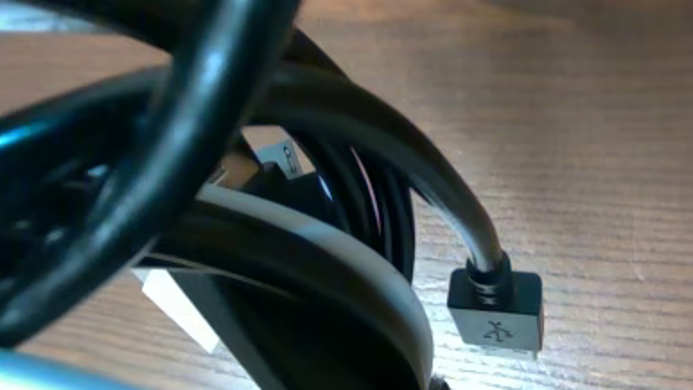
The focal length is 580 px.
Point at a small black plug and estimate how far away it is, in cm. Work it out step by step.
Pixel: (492, 299)
Edge pixels: (447, 299), (541, 306)
Apparent size = √((541 - 447)² + (306 - 299)²) = 94 px
Actual size ≈ 1.9 cm
Distance = focal length × actual size / apparent size = 580 × 1.9 / 94 = 11.7 cm
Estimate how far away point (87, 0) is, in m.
0.056
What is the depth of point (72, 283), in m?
0.056
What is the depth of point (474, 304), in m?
0.118
